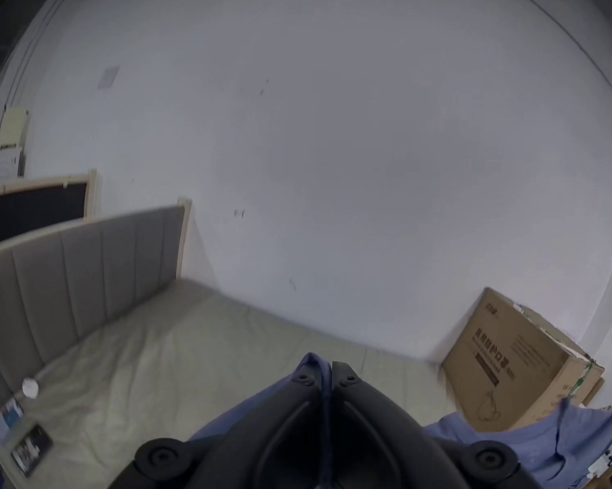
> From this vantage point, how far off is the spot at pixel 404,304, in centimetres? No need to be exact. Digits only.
100
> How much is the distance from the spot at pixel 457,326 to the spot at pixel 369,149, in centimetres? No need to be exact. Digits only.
97
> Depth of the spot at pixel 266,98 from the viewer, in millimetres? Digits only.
909
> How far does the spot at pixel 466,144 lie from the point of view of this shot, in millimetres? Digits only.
797
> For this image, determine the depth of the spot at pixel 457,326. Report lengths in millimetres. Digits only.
974
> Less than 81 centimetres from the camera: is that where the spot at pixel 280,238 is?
no
